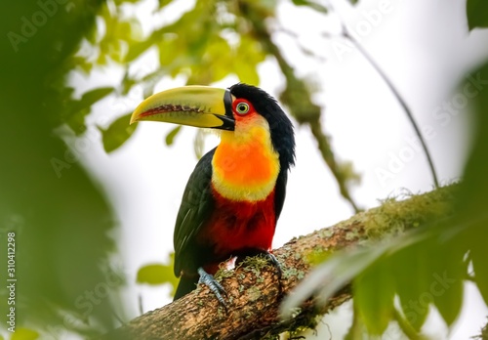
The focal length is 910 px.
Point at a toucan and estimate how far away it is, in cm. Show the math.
Pixel: (226, 177)
Opposite edges: (221, 302), (230, 87)
Span in pixels = √((230 − 221)² + (302 − 87)²) = 215 px
Actual span ≈ 20.5 cm
Distance = focal length × actual span / span in pixels = 910 × 20.5 / 215 = 86.8 cm
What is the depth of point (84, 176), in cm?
35.9
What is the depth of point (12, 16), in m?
0.358
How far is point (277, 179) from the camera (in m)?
0.879
